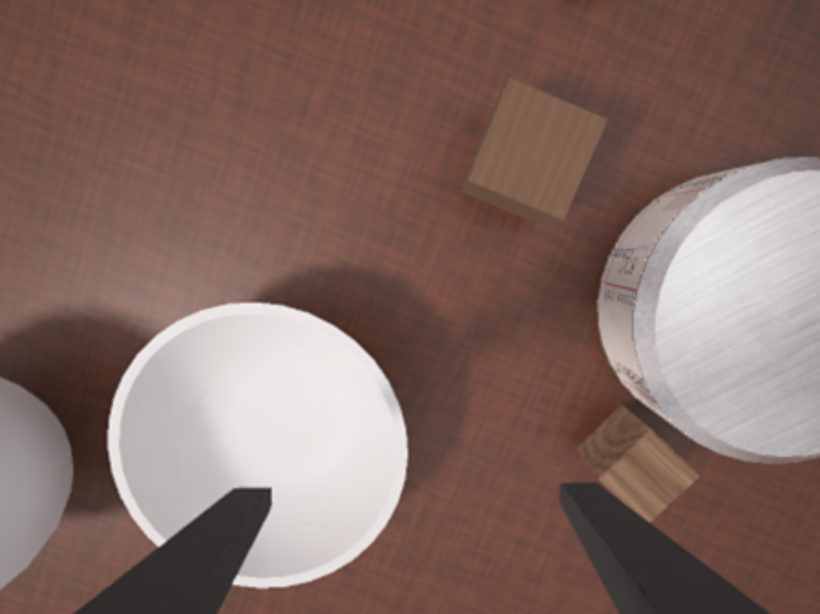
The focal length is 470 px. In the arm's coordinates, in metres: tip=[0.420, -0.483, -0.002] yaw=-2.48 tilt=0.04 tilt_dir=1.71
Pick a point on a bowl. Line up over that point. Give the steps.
Bowl: pixel (262, 430)
Where the gripper would land: (418, 401)
Error right in the image: about -0.055 m
Error up in the image: about -0.008 m
Image right, in the arm's axes = (cos(yaw), sin(yaw)) = (cos(-2.48), sin(-2.48)) = (-0.789, -0.614)
Image up, in the arm's axes = (-sin(yaw), cos(yaw)) = (0.614, -0.789)
Move = error right * image right + error up * image up = -0.055 * (-0.789, -0.614) + (-0.008) * (0.614, -0.789) = (0.038, 0.040) m
Target = tip + move = (0.420, -0.483) + (0.038, 0.040) = (0.458, -0.443) m
Distance to move = sqrt(0.038^2 + 0.040^2) = 0.055 m
Already lined up (within 0.02 m)? 0.055 >= 0.02, so no
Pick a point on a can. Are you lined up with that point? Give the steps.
Can: pixel (756, 307)
Where the gripper would land: (418, 401)
Error right in the image: about 0.090 m
Error up in the image: about 0.038 m
Image right, in the arm's axes = (cos(yaw), sin(yaw)) = (cos(-2.48), sin(-2.48)) = (-0.789, -0.614)
Image up, in the arm's axes = (-sin(yaw), cos(yaw)) = (0.614, -0.789)
Move = error right * image right + error up * image up = 0.090 * (-0.789, -0.614) + 0.038 * (0.614, -0.789) = (-0.048, -0.085) m
Target = tip + move = (0.420, -0.483) + (-0.048, -0.085) = (0.372, -0.568) m
Distance to move = sqrt((-0.048)^2 + (-0.085)^2) = 0.098 m
Lined up (within 0.02 m)? 0.098 >= 0.02, so no
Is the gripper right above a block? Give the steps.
Block: pixel (636, 465)
Where the gripper would land: (418, 401)
Error right in the image: about 0.066 m
Error up in the image: about -0.012 m
Image right, in the arm's axes = (cos(yaw), sin(yaw)) = (cos(-2.48), sin(-2.48)) = (-0.789, -0.614)
Image up, in the arm's axes = (-sin(yaw), cos(yaw)) = (0.614, -0.789)
Move = error right * image right + error up * image up = 0.066 * (-0.789, -0.614) + (-0.012) * (0.614, -0.789) = (-0.059, -0.031) m
Target = tip + move = (0.420, -0.483) + (-0.059, -0.031) = (0.361, -0.514) m
Distance to move = sqrt((-0.059)^2 + (-0.031)^2) = 0.067 m
Lined up (within 0.02 m)? 0.067 >= 0.02, so no
